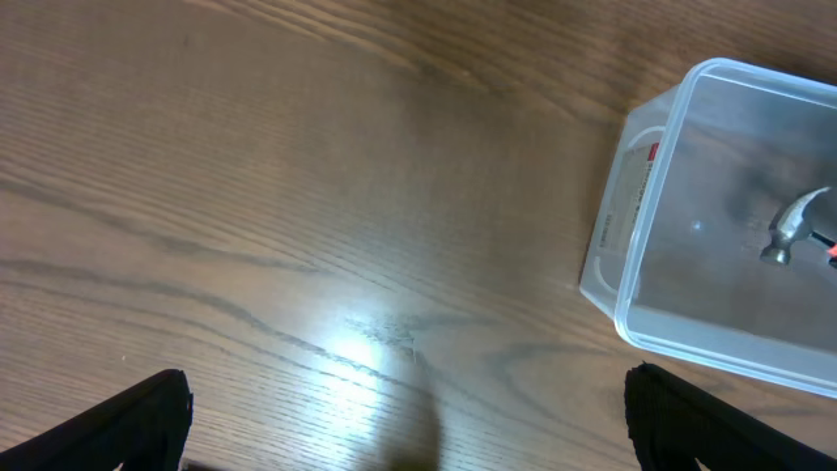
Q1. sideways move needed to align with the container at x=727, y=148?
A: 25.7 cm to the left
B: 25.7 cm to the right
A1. B

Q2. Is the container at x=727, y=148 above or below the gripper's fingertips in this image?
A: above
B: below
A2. A

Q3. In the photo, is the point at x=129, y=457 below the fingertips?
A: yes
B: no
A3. A

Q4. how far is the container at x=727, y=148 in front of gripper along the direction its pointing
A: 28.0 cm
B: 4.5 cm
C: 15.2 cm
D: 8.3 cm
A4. A

